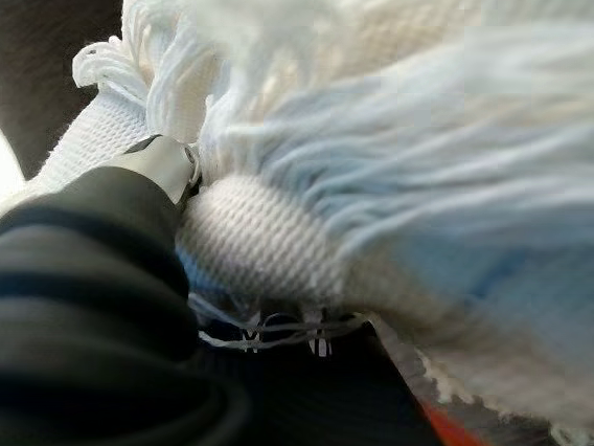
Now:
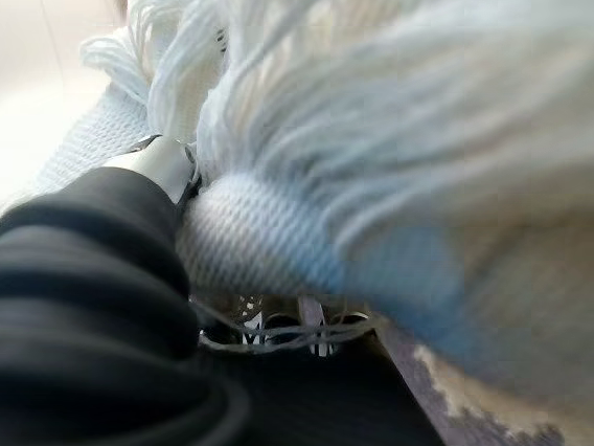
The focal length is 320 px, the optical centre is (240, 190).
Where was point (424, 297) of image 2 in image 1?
moved
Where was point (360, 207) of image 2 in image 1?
moved
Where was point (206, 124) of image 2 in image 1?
moved
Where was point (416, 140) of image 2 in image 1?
moved
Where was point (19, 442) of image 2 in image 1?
on the gripper
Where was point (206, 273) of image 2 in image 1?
moved
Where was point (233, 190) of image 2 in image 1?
moved
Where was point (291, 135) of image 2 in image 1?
moved
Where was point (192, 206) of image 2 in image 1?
moved
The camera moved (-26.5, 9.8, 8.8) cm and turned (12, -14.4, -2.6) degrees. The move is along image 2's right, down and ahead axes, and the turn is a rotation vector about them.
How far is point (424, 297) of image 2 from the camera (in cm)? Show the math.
Same point in image 1: it moved, so can't triangulate
Estimated depth ≈ 6.8 cm
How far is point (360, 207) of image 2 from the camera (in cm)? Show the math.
Same point in image 1: it moved, so can't triangulate
Estimated depth ≈ 6.9 cm
